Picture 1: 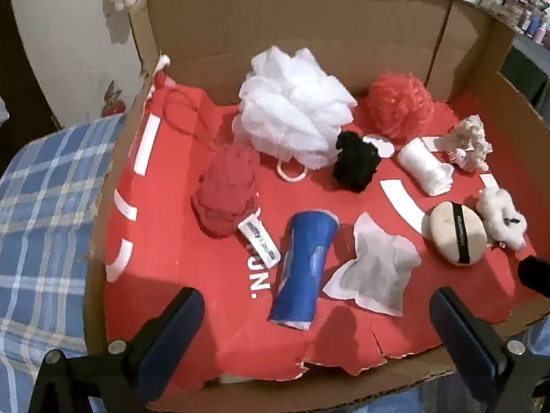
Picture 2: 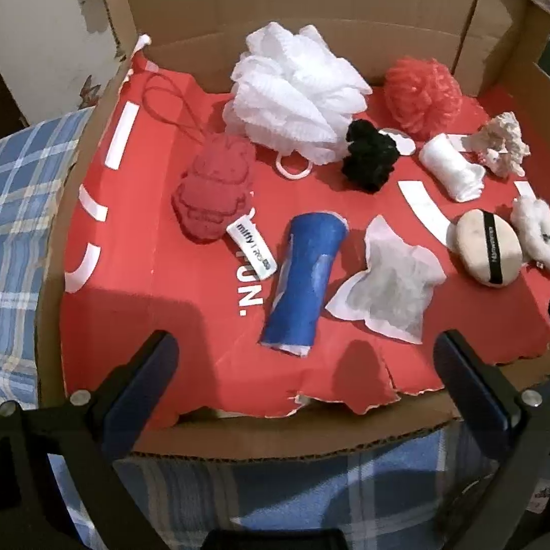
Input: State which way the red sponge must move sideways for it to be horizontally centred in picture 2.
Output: Left
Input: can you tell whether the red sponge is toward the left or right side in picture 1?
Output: Right
